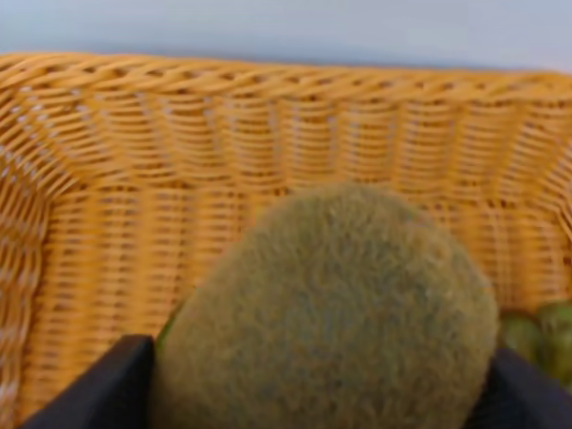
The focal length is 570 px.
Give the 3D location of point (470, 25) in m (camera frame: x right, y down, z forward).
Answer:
(0.069, -0.071, 0.216)

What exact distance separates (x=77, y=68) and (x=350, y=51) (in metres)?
0.10

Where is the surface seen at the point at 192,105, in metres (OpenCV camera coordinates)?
(-0.037, -0.042, 0.224)

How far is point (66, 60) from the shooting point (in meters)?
0.21

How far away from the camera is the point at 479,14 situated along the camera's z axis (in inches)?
8.35

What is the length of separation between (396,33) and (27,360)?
199mm

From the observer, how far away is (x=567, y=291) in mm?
252

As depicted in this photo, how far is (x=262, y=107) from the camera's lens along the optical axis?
0.733 feet

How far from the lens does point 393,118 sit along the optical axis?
0.22 meters

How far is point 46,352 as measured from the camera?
24.1cm

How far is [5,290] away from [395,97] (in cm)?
17.0

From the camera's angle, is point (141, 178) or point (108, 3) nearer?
point (108, 3)

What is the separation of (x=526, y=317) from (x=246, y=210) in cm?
12.8

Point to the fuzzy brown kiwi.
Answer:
(329,307)

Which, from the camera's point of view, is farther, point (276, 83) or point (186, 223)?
point (186, 223)

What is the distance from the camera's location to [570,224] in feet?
0.84

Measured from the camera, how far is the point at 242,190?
0.26 m
